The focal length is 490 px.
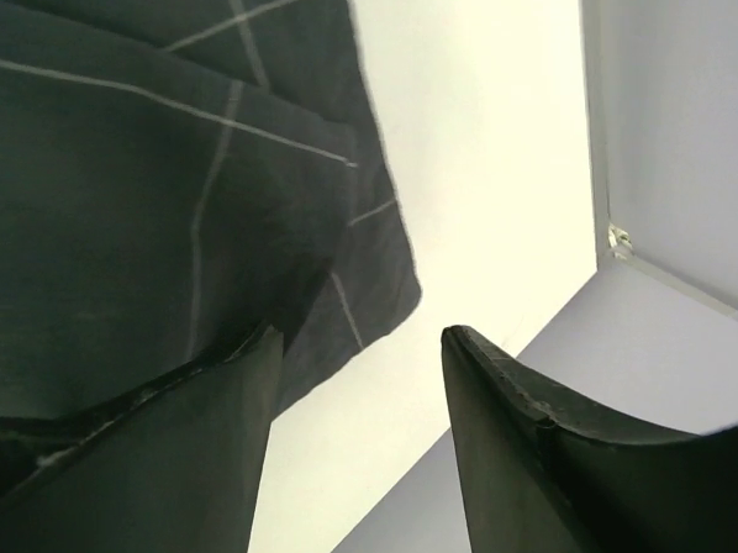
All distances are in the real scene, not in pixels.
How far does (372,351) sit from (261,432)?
0.447 ft

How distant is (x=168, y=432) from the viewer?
67mm

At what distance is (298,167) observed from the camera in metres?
0.164

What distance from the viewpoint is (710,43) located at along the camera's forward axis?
230mm

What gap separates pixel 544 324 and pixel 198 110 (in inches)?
13.04

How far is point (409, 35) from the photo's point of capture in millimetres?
168

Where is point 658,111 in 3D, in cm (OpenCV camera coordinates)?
(17.3, -9.8, 28.5)

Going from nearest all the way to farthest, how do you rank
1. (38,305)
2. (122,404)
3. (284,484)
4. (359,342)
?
(122,404)
(38,305)
(359,342)
(284,484)

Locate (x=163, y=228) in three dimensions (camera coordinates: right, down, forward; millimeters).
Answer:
(-62, -14, 145)

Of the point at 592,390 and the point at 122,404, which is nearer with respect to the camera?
the point at 122,404

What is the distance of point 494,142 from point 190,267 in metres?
0.150

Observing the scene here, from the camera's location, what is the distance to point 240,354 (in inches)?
4.20

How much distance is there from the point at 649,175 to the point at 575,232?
0.066 meters

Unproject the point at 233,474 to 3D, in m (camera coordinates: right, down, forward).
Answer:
(-0.027, 0.040, 0.098)

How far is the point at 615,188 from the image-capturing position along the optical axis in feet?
1.222

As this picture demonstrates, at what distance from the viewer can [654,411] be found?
1.208 feet

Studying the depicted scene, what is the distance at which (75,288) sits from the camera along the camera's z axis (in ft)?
0.452

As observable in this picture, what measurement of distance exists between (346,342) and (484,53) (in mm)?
142

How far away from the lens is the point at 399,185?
0.671 feet

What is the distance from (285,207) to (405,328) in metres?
0.123

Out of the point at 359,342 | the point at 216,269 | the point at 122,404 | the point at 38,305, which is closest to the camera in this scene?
the point at 122,404

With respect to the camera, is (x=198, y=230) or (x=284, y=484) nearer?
(x=198, y=230)

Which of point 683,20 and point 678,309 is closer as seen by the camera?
point 683,20
